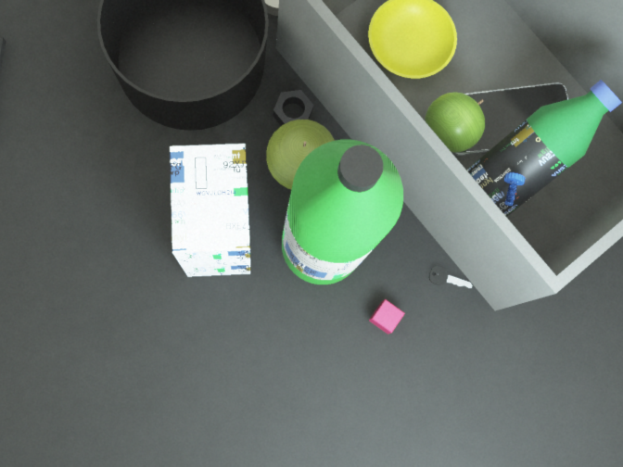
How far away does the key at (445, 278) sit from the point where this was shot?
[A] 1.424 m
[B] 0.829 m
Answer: B
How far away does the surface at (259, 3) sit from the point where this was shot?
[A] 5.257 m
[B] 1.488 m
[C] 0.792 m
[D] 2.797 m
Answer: C
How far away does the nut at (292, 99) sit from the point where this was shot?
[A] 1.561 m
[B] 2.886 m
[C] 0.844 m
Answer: C
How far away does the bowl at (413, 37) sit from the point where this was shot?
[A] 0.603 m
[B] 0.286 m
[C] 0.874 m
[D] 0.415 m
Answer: C
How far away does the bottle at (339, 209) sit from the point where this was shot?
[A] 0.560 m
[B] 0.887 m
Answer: A
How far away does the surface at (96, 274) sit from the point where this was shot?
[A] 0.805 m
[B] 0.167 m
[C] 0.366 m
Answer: A
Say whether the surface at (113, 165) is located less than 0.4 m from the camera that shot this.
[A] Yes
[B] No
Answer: B
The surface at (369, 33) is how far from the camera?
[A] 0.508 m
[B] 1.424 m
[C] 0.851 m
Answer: C
